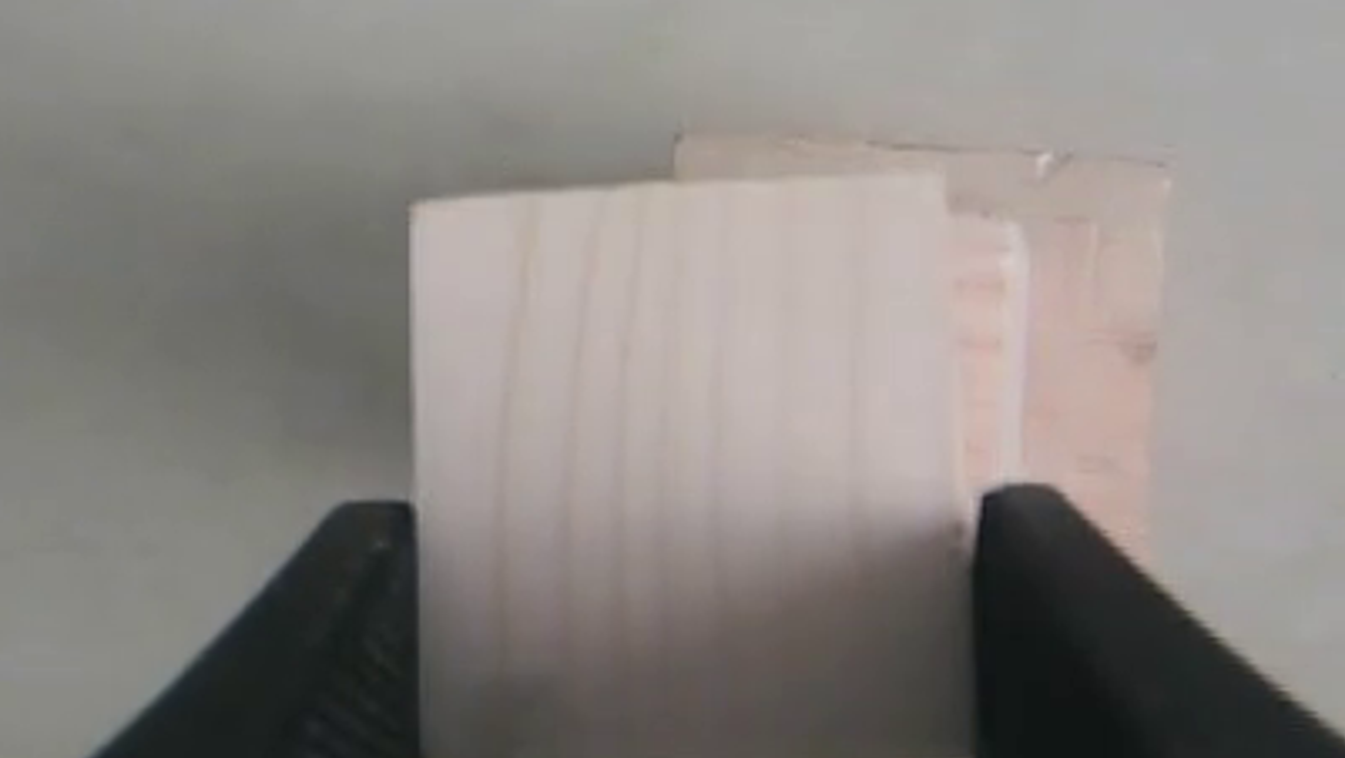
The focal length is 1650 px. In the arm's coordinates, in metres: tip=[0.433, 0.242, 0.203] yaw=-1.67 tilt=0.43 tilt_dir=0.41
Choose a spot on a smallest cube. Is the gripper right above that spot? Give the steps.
Smallest cube: at (675, 394)
Going straight down, the gripper lands at: (691, 623)
Gap right in the image ≈ -0.001 m
Gap up in the image ≈ 0.017 m
Image right, in the arm's axes = (cos(yaw), sin(yaw)) = (cos(-1.67), sin(-1.67)) = (-0.099, -0.995)
Image up, in the arm's axes = (-sin(yaw), cos(yaw)) = (0.995, -0.099)
Move = gap right × image right + gap up × image up = -0.001 × (-0.099, -0.995) + 0.017 × (0.995, -0.099) = (0.017, -0.001) m
New position = tip + move = (0.433, 0.242) + (0.017, -0.001) = (0.450, 0.241) m
Length of the move = √(0.017² + (-0.001)²) = 0.017 m
Lined up (within 0.02 m)? 0.017 < 0.02, so yes
